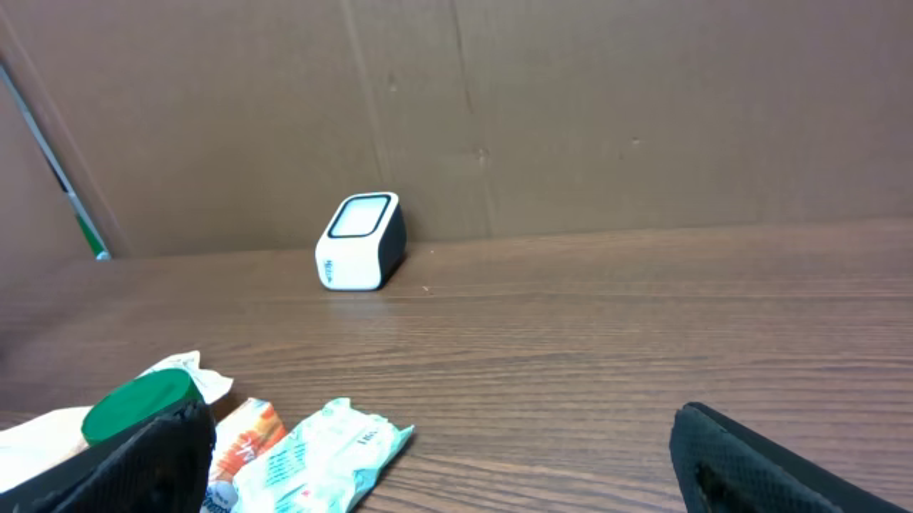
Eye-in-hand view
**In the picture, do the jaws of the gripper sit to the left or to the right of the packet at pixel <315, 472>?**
right

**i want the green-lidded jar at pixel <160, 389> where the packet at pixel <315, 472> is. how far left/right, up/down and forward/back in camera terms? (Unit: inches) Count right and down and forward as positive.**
[+4.3, +2.0, -0.5]

